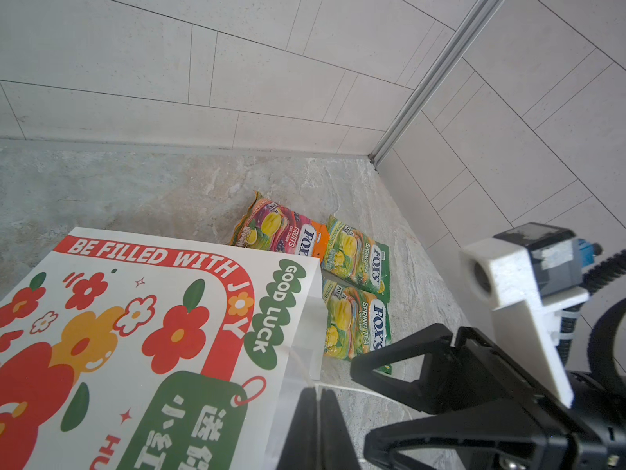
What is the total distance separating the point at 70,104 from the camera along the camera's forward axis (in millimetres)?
412

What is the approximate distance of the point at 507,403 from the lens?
0.418ft

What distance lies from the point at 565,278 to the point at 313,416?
150 millimetres

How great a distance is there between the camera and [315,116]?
0.632 metres

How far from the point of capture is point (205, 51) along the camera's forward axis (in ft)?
1.429

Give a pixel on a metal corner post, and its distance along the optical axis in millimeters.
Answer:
[418, 93], 701 millimeters

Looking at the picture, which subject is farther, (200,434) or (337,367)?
(337,367)

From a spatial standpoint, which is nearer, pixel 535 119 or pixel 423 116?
pixel 535 119

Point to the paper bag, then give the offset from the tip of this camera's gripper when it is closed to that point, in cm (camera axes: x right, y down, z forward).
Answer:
(133, 304), offset (-12.9, -0.9, 9.5)

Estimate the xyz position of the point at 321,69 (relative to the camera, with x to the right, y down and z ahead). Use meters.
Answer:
(0.017, -0.311, 0.547)

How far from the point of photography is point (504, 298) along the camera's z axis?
13.6cm

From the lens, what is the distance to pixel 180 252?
0.224m

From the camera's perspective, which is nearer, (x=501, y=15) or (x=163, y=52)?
(x=163, y=52)

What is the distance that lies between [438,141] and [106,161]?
28.09 inches

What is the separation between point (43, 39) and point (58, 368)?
1.338 feet

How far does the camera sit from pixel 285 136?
0.641 m

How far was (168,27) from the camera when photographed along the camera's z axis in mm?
393

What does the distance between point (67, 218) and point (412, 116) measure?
76.3 centimetres

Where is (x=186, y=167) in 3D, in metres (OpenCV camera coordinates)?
(-0.238, -0.117, 0.499)
